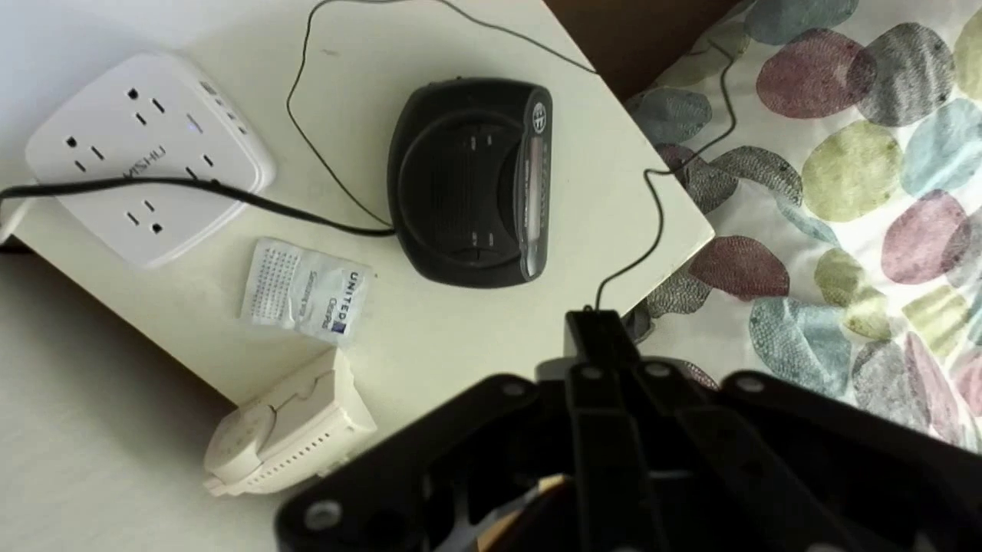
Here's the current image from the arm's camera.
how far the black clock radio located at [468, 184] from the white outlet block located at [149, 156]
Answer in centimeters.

The distance is about 18.3 centimeters.

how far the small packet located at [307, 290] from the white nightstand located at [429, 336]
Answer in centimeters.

The distance is about 9.3 centimeters.

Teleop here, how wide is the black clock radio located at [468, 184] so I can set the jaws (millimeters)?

Looks like 107 millimeters.

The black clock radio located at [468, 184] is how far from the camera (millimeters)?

About 348 millimeters.

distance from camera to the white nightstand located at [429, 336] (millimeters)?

The depth is 418 millimeters.

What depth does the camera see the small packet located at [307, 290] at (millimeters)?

It's 390 millimeters away.

